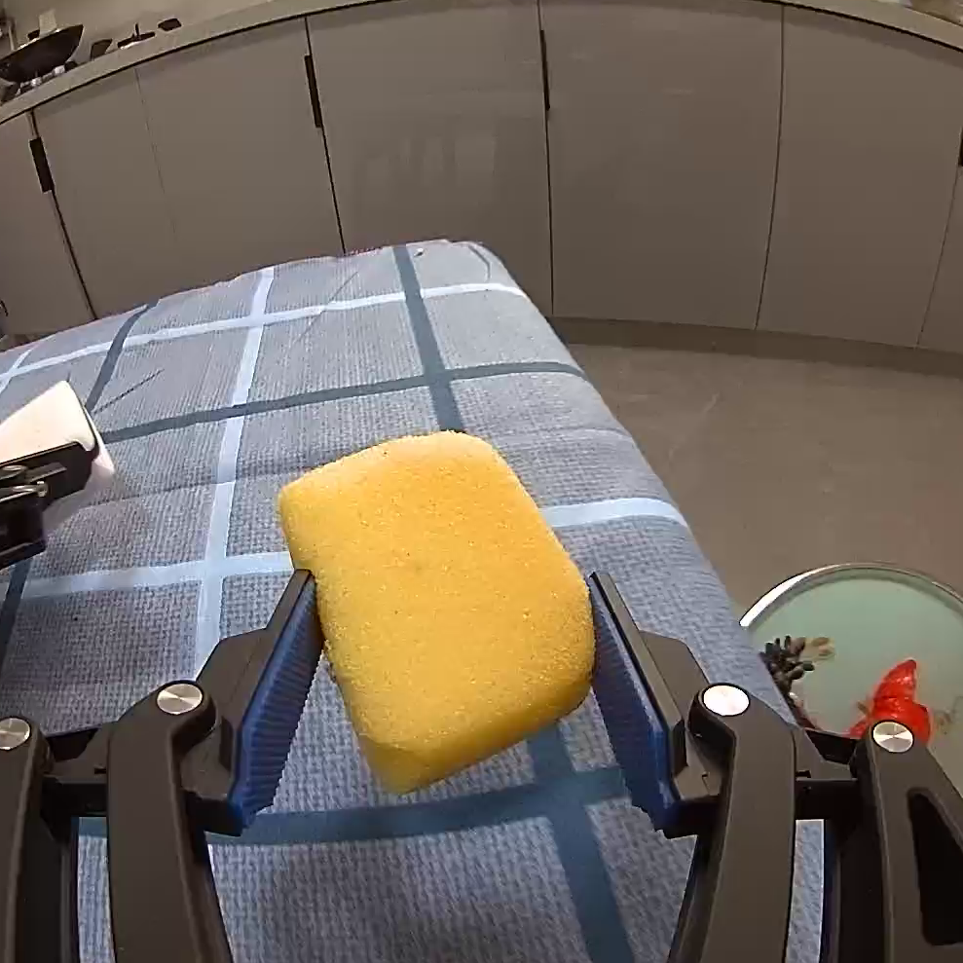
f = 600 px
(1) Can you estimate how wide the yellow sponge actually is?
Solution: Around 0.05m.
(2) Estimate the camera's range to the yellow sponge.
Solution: Around 0.11m.
